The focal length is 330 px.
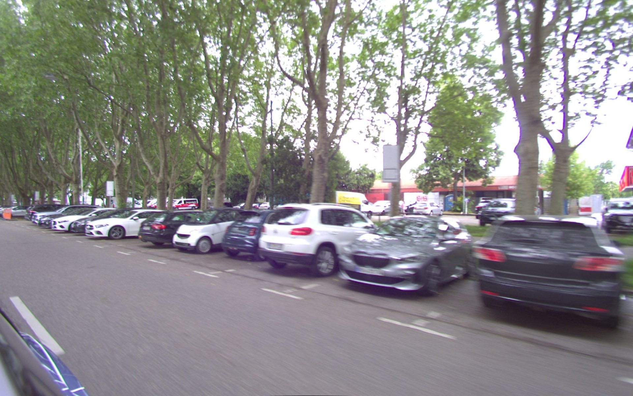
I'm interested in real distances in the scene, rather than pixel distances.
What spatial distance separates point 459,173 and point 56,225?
3342 cm

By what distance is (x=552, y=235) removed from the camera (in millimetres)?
4269

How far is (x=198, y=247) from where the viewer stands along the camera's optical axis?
10746mm

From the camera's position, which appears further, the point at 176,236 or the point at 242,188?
the point at 242,188

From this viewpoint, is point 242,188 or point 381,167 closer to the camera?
point 381,167

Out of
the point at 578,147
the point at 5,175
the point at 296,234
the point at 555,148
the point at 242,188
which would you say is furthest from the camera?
the point at 5,175

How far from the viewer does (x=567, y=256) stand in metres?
4.00

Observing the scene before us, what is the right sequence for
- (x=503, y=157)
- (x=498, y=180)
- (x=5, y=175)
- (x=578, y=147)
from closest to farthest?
1. (x=578, y=147)
2. (x=503, y=157)
3. (x=498, y=180)
4. (x=5, y=175)

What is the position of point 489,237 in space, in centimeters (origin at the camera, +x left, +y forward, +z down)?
(-253, 466, 56)

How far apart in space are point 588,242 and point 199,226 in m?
10.0

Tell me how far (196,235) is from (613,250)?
33.1 feet

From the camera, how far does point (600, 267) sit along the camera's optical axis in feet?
12.6

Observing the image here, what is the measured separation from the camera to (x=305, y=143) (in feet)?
77.4

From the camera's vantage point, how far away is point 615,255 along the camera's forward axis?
12.6ft

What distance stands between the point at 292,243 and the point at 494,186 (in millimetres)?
37379

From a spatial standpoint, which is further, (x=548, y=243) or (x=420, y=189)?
(x=420, y=189)

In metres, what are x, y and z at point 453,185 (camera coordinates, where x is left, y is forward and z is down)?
(-15.99, 36.99, -1.19)

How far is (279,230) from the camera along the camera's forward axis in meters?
7.40

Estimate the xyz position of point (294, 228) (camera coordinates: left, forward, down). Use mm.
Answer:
(377, 7217, 681)

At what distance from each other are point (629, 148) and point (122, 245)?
176ft

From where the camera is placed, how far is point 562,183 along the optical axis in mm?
29633

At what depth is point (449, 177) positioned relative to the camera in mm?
33810

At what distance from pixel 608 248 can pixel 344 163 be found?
2111 centimetres
